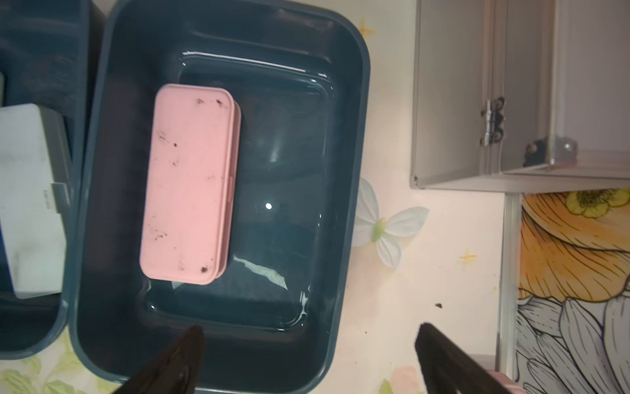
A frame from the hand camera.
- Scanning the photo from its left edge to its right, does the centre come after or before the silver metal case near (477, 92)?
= before
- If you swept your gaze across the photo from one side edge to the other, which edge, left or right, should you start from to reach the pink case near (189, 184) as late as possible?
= right
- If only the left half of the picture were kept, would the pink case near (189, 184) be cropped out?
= no
